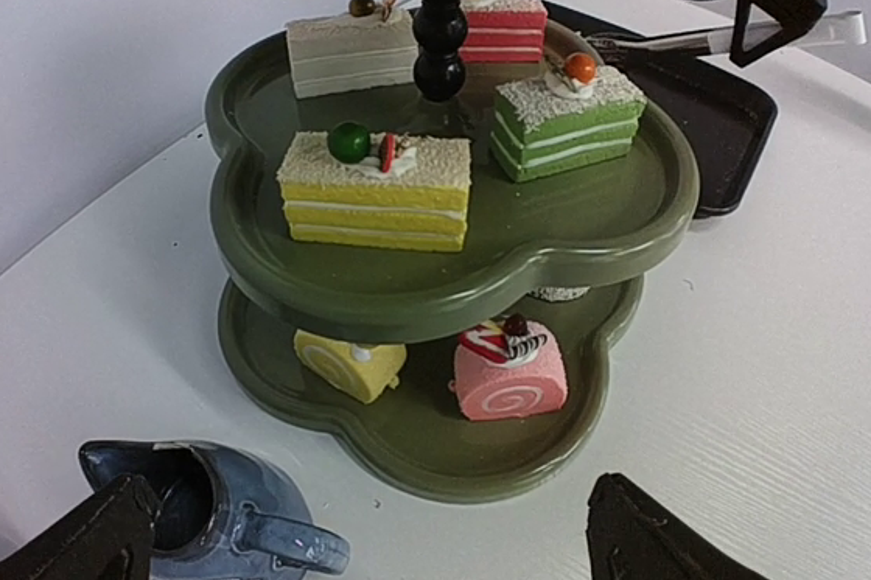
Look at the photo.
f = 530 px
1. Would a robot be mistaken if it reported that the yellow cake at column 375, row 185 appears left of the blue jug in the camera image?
yes
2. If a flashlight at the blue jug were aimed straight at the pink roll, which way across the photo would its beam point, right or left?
right
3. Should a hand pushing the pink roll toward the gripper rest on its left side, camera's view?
no
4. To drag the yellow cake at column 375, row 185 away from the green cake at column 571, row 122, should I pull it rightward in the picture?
no
